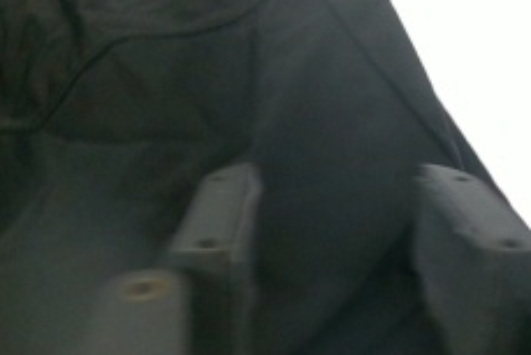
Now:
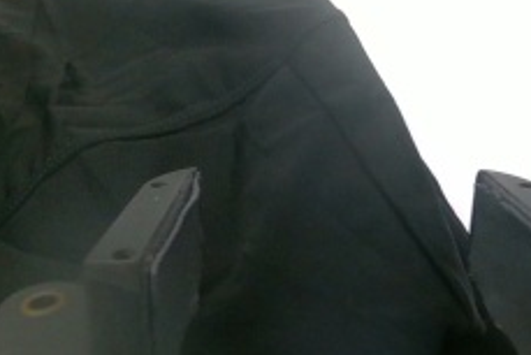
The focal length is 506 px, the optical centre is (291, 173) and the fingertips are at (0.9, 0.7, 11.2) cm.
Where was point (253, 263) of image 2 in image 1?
[271, 136]
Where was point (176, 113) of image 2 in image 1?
[196, 20]
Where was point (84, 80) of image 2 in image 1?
out of view
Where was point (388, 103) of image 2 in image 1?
[385, 3]
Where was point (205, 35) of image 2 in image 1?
out of view
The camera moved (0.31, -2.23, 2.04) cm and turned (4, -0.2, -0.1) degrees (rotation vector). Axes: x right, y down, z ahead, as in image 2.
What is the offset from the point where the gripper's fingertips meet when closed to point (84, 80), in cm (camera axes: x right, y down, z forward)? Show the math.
In image 1: out of view, so can't triangulate
Depth ≈ 21.0 cm
Right of the camera = (x − centre x) × depth / focal length = (84 − 291) × 21.0 / 506 = -8.6 cm
Down from the camera = (y − centre y) × depth / focal length = (80 − 173) × 21.0 / 506 = -3.9 cm
Offset = (right, down, depth) − fingertips = (-8.6, -3.9, 21.0) − (0.9, 0.7, 11.2) = (-9.5, -4.6, 9.8) cm
Between the fingers? no
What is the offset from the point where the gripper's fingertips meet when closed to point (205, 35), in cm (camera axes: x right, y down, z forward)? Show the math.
In image 1: out of view, so can't triangulate
Depth ≈ 21.3 cm
Right of the camera = (x − centre x) × depth / focal length = (205 − 291) × 21.3 / 506 = -3.6 cm
Down from the camera = (y − centre y) × depth / focal length = (35 − 173) × 21.3 / 506 = -5.8 cm
Offset = (right, down, depth) − fingertips = (-3.6, -5.8, 21.3) − (0.9, 0.7, 11.2) = (-4.5, -6.5, 10.1) cm
Between the fingers? no
